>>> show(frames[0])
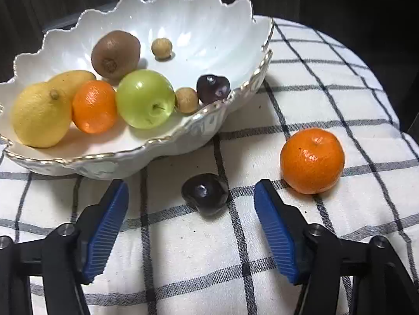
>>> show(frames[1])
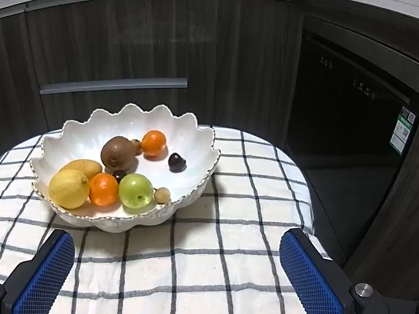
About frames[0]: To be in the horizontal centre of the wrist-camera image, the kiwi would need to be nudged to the right.
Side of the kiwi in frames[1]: left.
